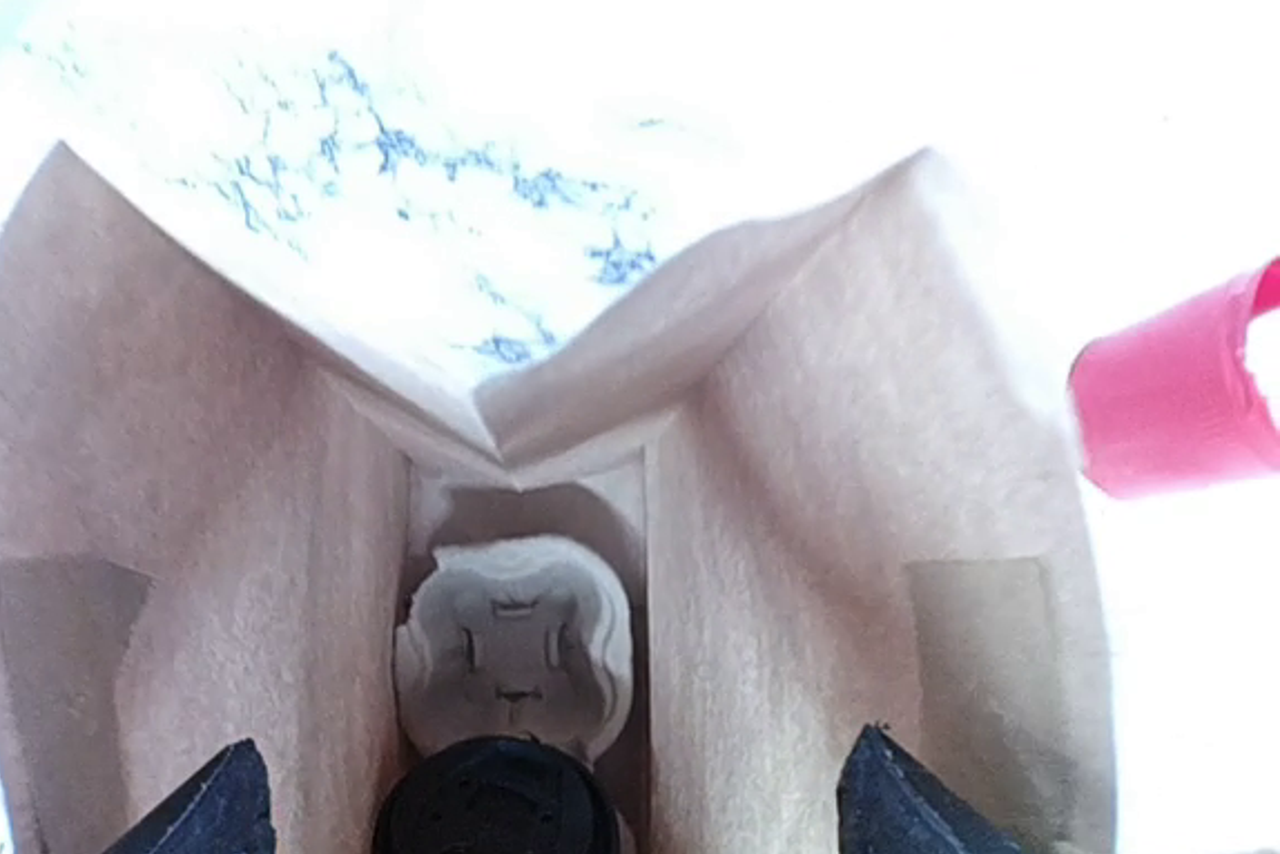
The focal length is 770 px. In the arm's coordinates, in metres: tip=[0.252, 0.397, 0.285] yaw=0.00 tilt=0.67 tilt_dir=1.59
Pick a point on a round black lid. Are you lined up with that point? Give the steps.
Round black lid: pixel (493, 837)
Where the gripper would land if it went straight down: (559, 636)
Offset right in the image ≈ -0.022 m
Offset up in the image ≈ -0.062 m
Image right, in the arm's axes = (cos(yaw), sin(yaw)) = (cos(0.00), sin(0.00)) = (1.000, 0.000)
Image up, in the arm's axes = (-sin(yaw), cos(yaw)) = (0.000, 1.000)
Move = offset right × image right + offset up × image up = -0.022 × (1.000, 0.000) + (-0.062) × (0.000, 1.000) = (-0.022, -0.062) m
New position = tip + move = (0.252, 0.397) + (-0.022, -0.062) = (0.230, 0.335) m
Length of the move = √((-0.022)² + (-0.062)²) = 0.066 m
Lined up (within 0.02 m)? 0.066 ≥ 0.02, so no
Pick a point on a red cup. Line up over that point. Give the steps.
Red cup: pixel (1174, 418)
Where the gripper would land if it went straight down: (559, 636)
Offset right in the image ≈ 0.312 m
Offset up in the image ≈ 0.084 m
Image right, in the arm's axes = (cos(yaw), sin(yaw)) = (cos(0.00), sin(0.00)) = (1.000, 0.000)
Image up, in the arm's axes = (-sin(yaw), cos(yaw)) = (0.000, 1.000)
Move = offset right × image right + offset up × image up = 0.312 × (1.000, 0.000) + 0.084 × (0.000, 1.000) = (0.312, 0.084) m
New position = tip + move = (0.252, 0.397) + (0.312, 0.084) = (0.564, 0.481) m
Length of the move = √(0.312² + 0.084²) = 0.323 m
Already lined up (within 0.02 m)? 0.323 ≥ 0.02, so no
